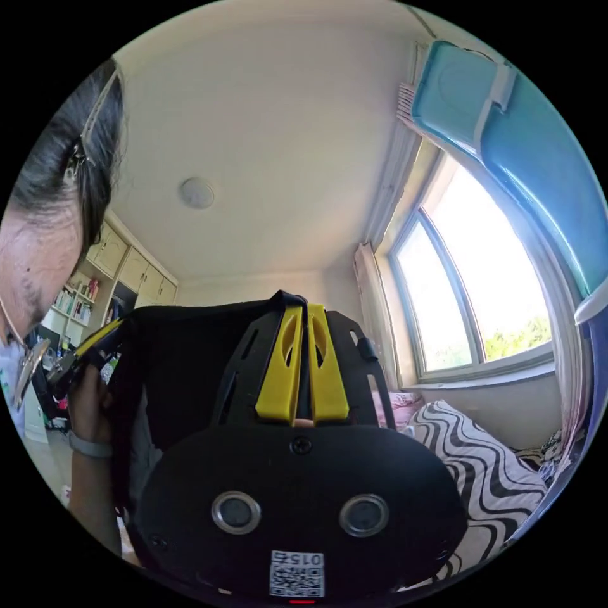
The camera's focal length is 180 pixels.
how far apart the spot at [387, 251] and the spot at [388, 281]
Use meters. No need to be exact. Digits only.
0.4
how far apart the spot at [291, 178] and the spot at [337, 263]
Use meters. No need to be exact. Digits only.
1.3
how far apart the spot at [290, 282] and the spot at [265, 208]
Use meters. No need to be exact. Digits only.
1.1
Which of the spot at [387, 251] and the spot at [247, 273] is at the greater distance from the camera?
spot at [247, 273]
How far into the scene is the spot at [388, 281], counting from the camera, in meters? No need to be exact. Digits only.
1.9
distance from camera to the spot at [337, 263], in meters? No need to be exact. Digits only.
2.4
